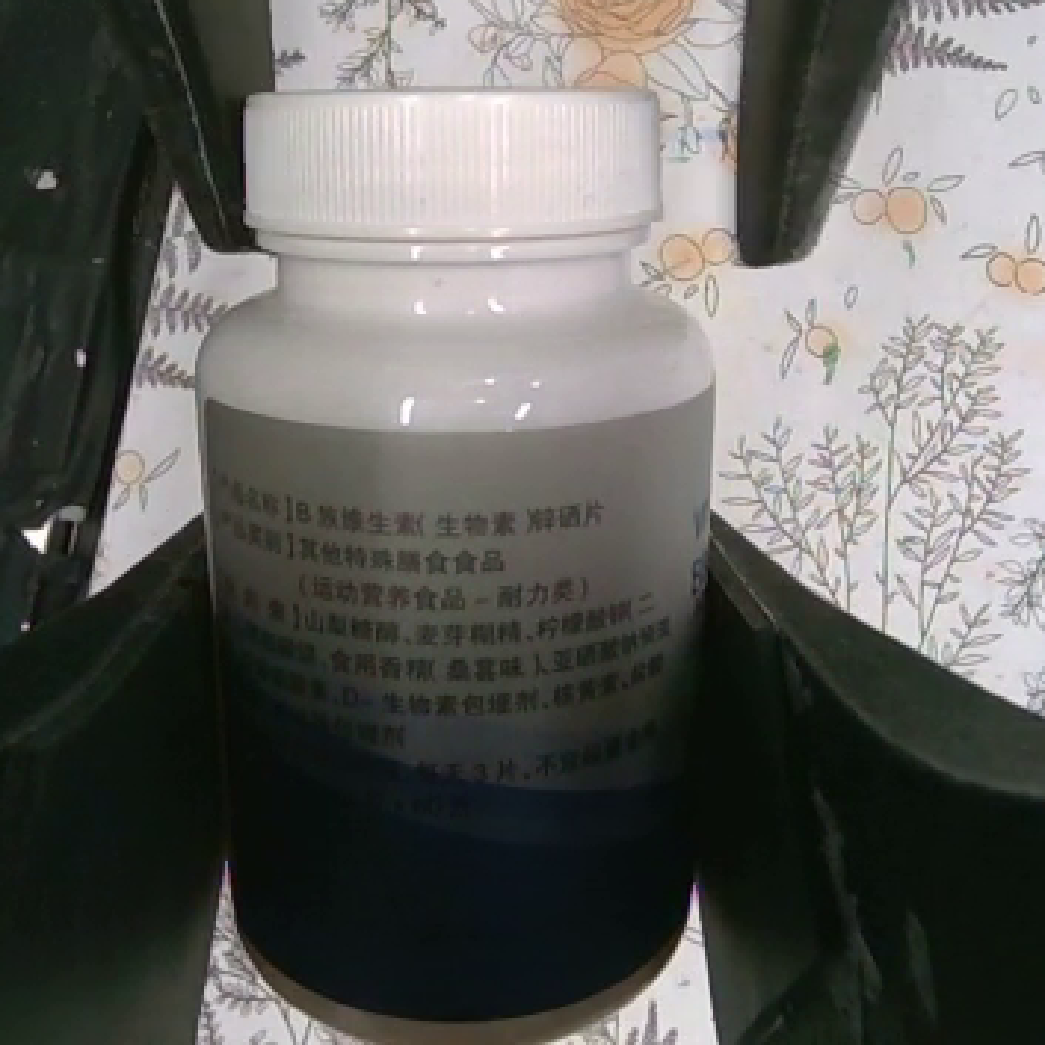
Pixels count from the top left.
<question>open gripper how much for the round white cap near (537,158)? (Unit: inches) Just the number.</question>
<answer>0.5</answer>
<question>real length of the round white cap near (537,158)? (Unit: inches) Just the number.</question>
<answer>1.4</answer>
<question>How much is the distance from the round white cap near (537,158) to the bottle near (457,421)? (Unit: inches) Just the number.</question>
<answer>0.9</answer>
